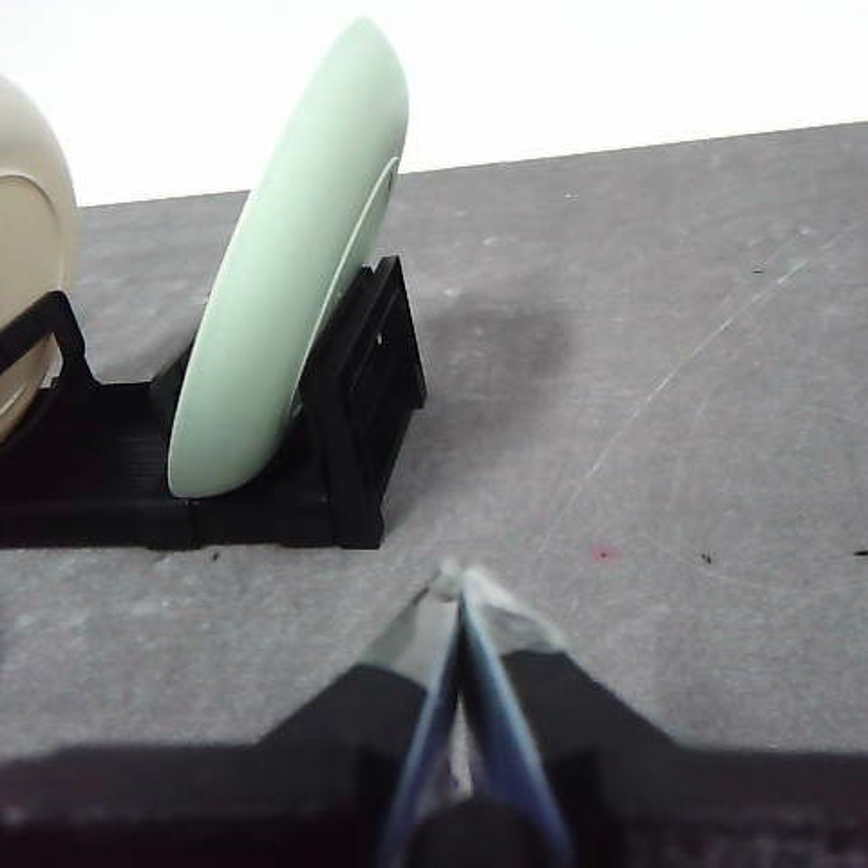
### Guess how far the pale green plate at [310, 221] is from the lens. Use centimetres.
24.4 centimetres

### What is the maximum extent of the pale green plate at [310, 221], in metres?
0.175 metres

